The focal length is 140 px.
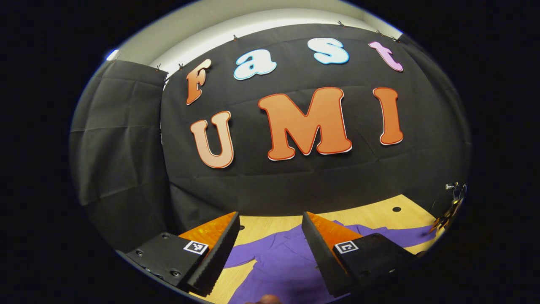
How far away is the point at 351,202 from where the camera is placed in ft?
2.056

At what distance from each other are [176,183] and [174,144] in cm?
32.4

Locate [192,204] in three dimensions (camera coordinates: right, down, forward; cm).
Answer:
(-59.2, 43.2, 84.7)

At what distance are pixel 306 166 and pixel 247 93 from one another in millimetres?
490

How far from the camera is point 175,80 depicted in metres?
0.722

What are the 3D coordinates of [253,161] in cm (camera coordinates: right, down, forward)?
(-7.8, 3.8, 66.4)

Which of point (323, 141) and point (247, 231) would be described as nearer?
point (323, 141)

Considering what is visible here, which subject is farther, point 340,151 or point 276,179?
point 276,179

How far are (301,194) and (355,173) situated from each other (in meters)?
0.304

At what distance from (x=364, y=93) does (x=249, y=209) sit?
95.5cm

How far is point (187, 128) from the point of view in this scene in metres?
0.758

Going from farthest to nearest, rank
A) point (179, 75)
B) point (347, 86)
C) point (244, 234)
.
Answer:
point (179, 75)
point (244, 234)
point (347, 86)

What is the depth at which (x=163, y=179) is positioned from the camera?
753 millimetres

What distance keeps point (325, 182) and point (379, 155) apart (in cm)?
31.5

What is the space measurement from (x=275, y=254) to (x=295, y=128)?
24.29 inches

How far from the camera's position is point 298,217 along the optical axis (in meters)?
0.712

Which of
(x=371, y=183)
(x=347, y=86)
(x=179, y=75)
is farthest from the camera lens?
(x=179, y=75)

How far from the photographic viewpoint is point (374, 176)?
0.499 metres

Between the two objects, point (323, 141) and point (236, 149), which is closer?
point (323, 141)

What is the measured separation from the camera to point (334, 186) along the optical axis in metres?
0.604

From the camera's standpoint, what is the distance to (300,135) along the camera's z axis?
1.848 feet

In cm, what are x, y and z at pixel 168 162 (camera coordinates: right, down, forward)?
(-76.3, 6.5, 80.7)

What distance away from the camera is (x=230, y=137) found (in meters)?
0.669
